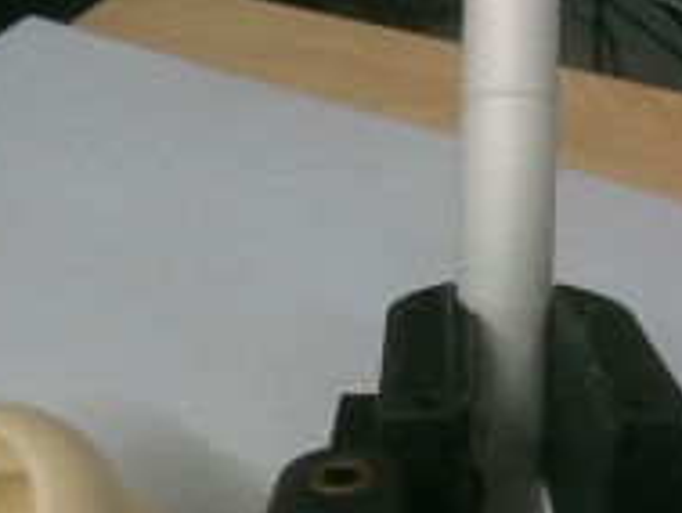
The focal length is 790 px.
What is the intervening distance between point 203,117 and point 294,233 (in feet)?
0.389

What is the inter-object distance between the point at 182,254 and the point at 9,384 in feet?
0.304

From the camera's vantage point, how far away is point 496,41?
89mm

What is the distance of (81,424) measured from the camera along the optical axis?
0.322 meters

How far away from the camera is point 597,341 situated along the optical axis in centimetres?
8.3

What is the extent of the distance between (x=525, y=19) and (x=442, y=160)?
0.967 ft

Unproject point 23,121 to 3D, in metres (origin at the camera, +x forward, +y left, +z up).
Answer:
(0.494, 0.186, 0.079)

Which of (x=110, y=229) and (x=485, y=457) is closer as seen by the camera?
(x=485, y=457)

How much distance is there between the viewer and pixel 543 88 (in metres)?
0.089

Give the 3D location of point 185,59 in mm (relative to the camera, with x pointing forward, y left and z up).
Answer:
(501, 93, 119)

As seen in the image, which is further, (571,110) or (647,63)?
(647,63)

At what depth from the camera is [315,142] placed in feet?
1.359

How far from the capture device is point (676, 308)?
0.290m

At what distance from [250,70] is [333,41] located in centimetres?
5.6

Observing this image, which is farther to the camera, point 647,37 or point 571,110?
point 647,37

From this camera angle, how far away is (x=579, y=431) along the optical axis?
79mm

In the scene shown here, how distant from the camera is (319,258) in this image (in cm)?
35.5
